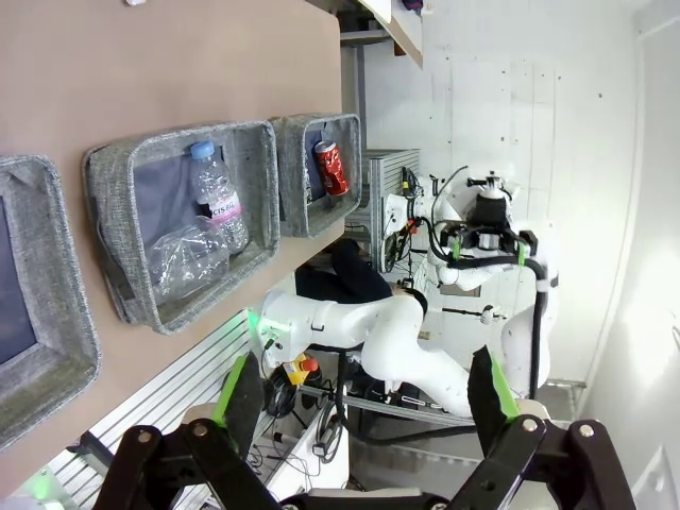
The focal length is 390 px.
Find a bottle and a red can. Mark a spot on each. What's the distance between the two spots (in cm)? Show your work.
Bottle: pixel (215, 196), depth: about 50.3 cm
Red can: pixel (330, 169), depth: about 85.3 cm
Difference across the image: about 18.8 cm
Depth difference = 85.3 - 50.3 = 35.0 cm
Distance = sqrt(difference across the image^2 + depth difference^2) = sqrt(18.8^2 + 35.0^2) = 39.7 cm
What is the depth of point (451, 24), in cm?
292.1
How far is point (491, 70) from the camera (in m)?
2.94
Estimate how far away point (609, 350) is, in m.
3.13
